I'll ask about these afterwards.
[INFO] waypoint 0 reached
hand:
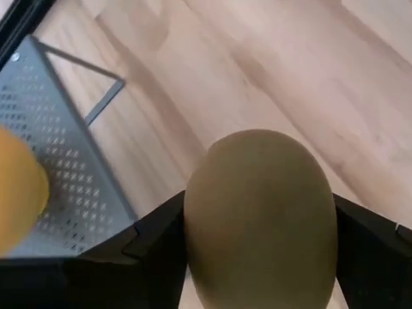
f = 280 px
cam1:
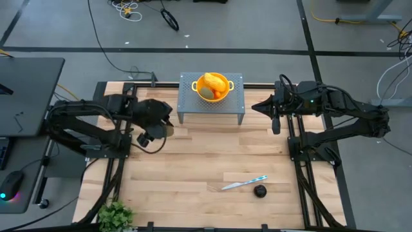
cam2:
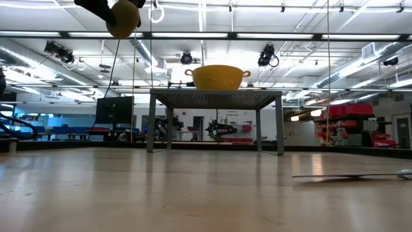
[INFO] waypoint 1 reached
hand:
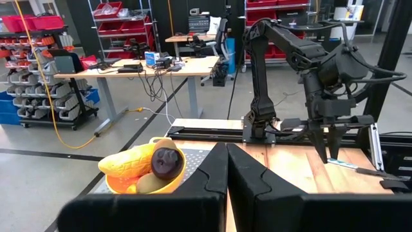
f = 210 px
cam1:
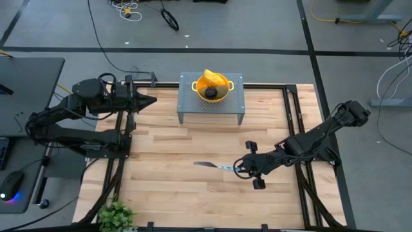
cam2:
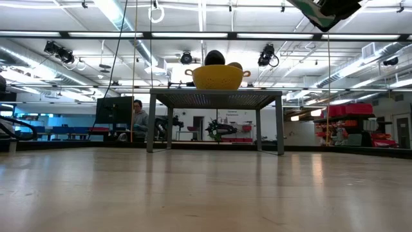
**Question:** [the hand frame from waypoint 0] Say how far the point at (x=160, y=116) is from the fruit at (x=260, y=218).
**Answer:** about 15 in

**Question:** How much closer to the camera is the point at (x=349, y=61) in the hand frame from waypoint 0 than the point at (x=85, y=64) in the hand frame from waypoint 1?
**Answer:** 82 in

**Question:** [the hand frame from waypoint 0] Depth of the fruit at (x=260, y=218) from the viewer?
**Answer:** about 3 in

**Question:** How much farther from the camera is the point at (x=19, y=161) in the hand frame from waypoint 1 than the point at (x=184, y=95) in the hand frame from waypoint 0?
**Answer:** 71 in

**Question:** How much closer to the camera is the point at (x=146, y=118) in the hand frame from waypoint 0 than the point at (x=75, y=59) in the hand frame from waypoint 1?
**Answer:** 73 in

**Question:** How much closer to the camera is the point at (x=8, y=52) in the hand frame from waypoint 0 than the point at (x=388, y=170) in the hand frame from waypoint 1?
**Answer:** 5 in

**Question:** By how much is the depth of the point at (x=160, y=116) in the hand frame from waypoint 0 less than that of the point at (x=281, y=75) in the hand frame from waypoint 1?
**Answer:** 149 in

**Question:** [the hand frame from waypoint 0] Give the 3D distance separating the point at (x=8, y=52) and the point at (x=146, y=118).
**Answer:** about 15 in

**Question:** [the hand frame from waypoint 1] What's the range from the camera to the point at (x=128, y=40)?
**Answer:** about 188 in

